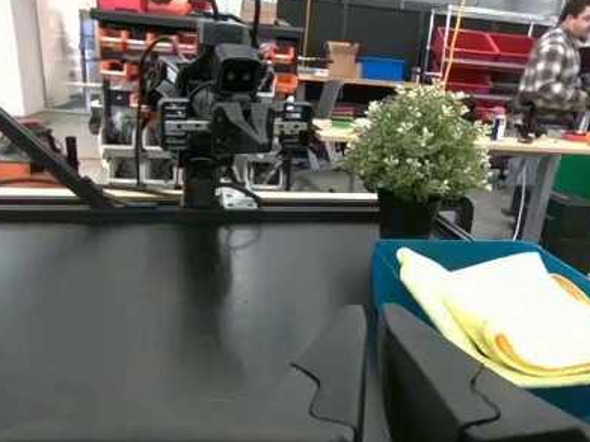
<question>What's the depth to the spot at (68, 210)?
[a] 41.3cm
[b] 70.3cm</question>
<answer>b</answer>
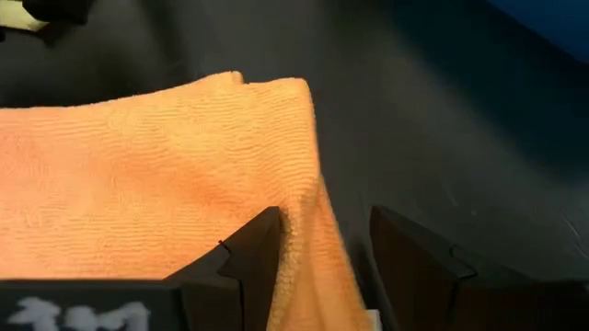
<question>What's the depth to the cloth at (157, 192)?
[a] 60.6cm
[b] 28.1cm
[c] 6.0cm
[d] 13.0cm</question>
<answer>d</answer>
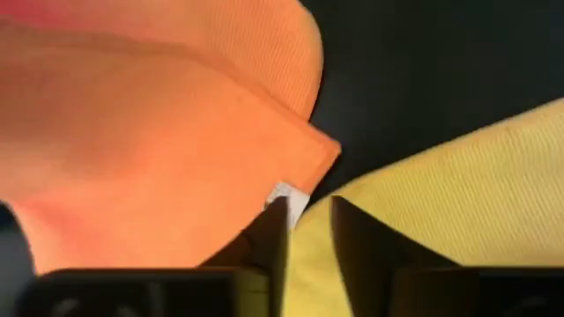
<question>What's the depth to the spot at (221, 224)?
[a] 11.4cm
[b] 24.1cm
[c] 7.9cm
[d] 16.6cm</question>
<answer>d</answer>
